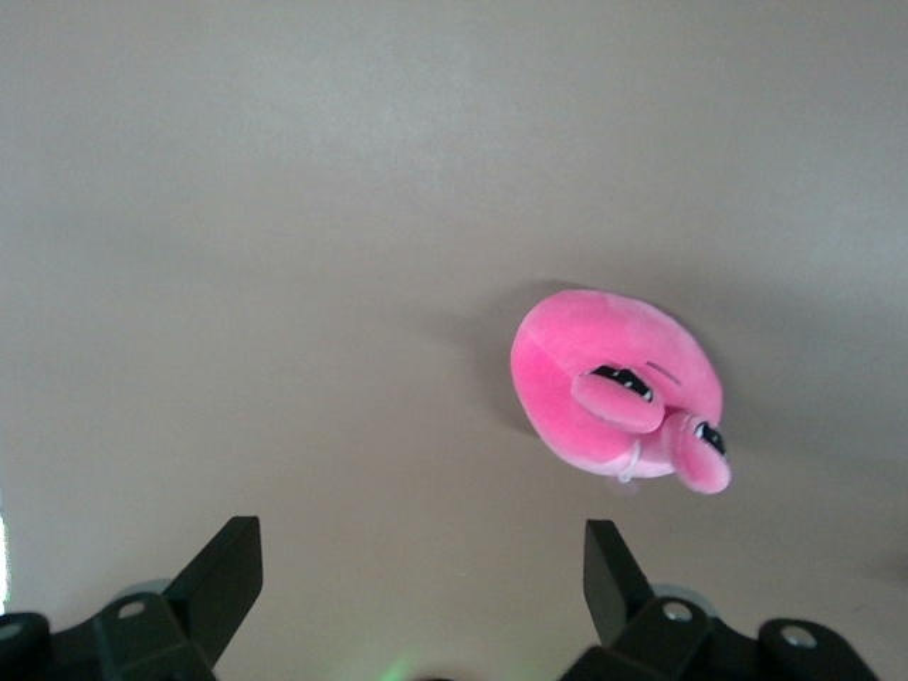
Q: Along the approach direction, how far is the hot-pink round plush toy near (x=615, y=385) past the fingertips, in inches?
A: 8 inches
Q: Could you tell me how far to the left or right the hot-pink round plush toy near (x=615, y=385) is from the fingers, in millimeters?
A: 115 millimeters to the right
